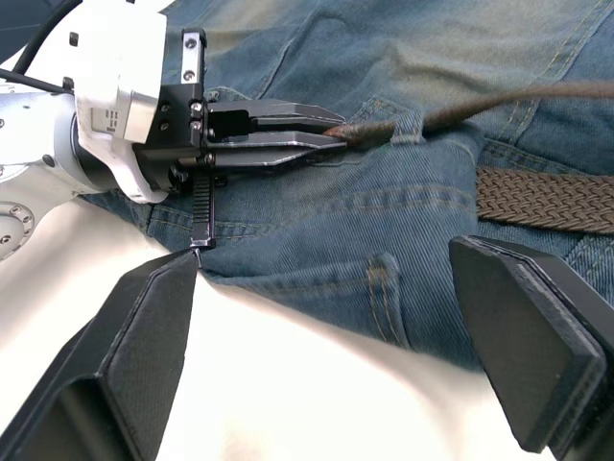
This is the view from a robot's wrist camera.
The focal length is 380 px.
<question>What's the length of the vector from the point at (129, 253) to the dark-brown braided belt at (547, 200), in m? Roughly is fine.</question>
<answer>0.25 m.</answer>
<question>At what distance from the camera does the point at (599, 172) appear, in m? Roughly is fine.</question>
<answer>0.16 m.</answer>
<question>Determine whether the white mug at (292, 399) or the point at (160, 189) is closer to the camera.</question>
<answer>White mug not visible.</answer>
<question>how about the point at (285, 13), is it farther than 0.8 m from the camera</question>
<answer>Nope.</answer>
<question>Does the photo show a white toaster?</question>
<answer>Nope.</answer>
